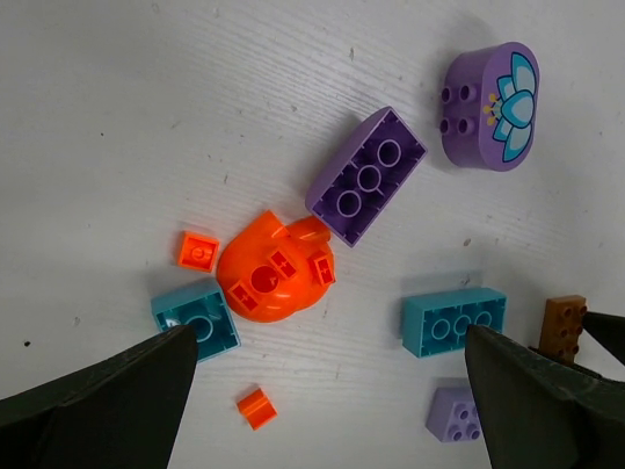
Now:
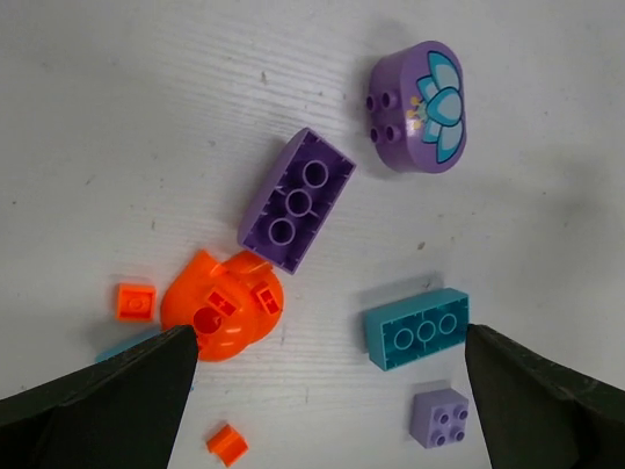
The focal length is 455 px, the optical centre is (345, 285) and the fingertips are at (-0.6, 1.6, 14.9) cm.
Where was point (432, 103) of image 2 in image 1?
[508, 103]
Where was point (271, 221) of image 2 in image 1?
[341, 192]
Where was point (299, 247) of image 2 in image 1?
[362, 222]
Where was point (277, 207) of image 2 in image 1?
[347, 180]
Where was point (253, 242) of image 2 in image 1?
[320, 209]
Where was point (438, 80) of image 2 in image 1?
[517, 82]
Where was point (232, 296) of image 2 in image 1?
[292, 259]
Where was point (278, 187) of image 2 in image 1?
[353, 160]
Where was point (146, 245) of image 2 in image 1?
[216, 197]
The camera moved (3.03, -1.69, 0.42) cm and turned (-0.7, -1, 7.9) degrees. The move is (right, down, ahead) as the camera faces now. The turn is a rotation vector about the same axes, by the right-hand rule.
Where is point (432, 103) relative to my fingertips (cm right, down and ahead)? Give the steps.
In image 1: (508, 103)
Lens distortion: small
With the camera's turn undone = (508, 103) rotated by (0.7, 1, -7.9) degrees = (491, 74)
Parallax in x = 491 - 432 = 59 px
Pixels from centre = 491 - 345 = 146 px
Depth = (focal length * move right - pixels from centre * move ahead) / parallax = (455 * 3.03 - 146 * 0.42) / 59 = (1378.65 - 61.32) / 59 = 1317.33 / 59 = 22.3 cm
Right of the camera = (x - centre x) * depth / focal length = (432 - 345) * 22.3 / 455 = 4.3 cm
Down from the camera = (y - centre y) * depth / focal length = (103 - 285) * 22.3 / 455 = -8.9 cm
From the fingertips = (right, down, depth) - fingertips = (4.3, -8.9, 22.3) - (-0.6, 1.6, 14.9) = (4.9, -10.5, 7.4) cm
Between the fingers? no
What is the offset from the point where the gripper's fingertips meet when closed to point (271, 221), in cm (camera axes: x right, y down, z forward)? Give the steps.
In image 1: (341, 192)
Lens distortion: small
With the camera's turn undone = (341, 192) rotated by (0.7, 1, -7.9) degrees = (336, 187)
Parallax in x = 336 - 271 = 65 px
Pixels from centre = 336 - 345 = -9 px
Depth = (focal length * move right - pixels from centre * move ahead) / parallax = (455 * 3.03 - (-9) * 0.42) / 65 = (1378.65 - (-3.78)) / 65 = 1382.43 / 65 = 21.3 cm
Right of the camera = (x - centre x) * depth / focal length = (271 - 345) * 21.3 / 455 = -3.5 cm
Down from the camera = (y - centre y) * depth / focal length = (221 - 285) * 21.3 / 455 = -3.0 cm
From the fingertips = (right, down, depth) - fingertips = (-3.5, -3.0, 21.3) - (-0.6, 1.6, 14.9) = (-2.9, -4.6, 6.4) cm
Between the fingers? no
